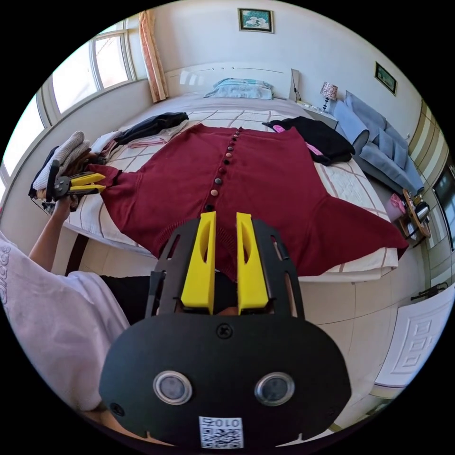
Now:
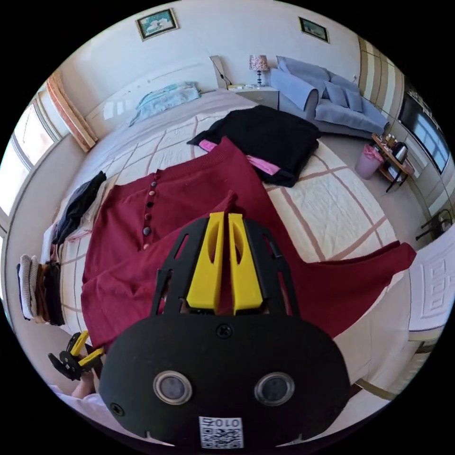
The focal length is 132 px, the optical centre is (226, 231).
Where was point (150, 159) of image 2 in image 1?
[232, 121]
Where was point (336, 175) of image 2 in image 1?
[357, 177]
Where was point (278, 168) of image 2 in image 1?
[321, 153]
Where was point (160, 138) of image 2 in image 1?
[240, 113]
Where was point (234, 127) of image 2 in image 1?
[300, 125]
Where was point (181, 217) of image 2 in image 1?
[257, 151]
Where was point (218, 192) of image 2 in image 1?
[283, 150]
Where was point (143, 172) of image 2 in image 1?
[226, 126]
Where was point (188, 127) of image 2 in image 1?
[263, 115]
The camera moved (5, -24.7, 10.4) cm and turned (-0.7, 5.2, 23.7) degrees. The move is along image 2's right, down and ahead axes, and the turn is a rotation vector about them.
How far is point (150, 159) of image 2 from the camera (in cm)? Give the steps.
In image 1: (232, 121)
Lens distortion: too large to triangulate
Depth ≈ 44.0 cm
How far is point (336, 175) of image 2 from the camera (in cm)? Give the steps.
In image 1: (357, 177)
Lens distortion: too large to triangulate
Depth ≈ 27.3 cm
